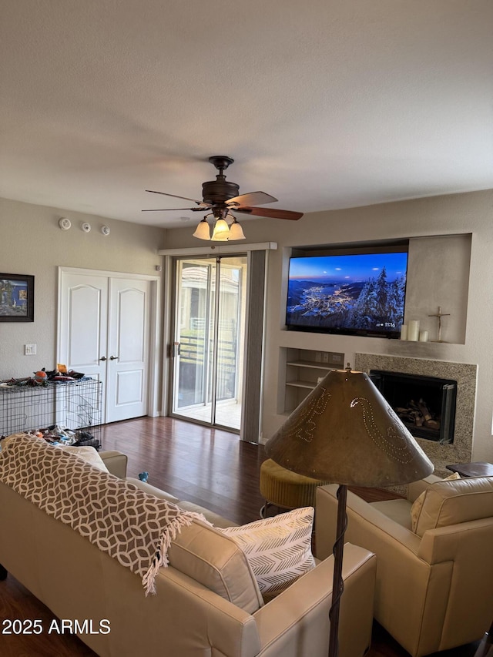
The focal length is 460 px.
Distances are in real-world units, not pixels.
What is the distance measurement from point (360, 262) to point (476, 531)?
3.28 meters

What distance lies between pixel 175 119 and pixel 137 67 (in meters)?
0.57

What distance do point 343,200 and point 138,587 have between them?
3.89m

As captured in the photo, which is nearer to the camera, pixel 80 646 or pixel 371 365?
pixel 80 646

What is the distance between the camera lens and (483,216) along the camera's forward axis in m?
3.99

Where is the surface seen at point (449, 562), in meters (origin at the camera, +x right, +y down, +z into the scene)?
(0.90, 1.03, 2.04)

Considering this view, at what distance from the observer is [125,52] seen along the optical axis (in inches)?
79.0

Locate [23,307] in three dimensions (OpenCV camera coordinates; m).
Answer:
(-2.52, -0.24, 5.23)

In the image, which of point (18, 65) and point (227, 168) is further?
point (227, 168)

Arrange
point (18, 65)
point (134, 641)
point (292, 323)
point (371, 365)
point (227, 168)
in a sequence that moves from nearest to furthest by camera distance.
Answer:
1. point (134, 641)
2. point (18, 65)
3. point (227, 168)
4. point (371, 365)
5. point (292, 323)

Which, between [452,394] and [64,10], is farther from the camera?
[452,394]

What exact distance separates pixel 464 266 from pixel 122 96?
3.23 m

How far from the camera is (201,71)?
2139 millimetres

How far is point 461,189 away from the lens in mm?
4012

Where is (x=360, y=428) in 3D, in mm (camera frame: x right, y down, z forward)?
(293, 259, 1196)

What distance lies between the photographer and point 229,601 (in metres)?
1.50

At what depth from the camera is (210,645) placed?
144cm

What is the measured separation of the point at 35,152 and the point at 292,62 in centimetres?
225

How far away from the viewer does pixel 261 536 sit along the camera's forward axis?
177cm

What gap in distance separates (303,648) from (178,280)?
18.0ft

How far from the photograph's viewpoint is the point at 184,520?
5.47ft

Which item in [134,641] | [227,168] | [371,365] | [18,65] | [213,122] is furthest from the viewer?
[371,365]

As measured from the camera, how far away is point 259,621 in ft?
5.05
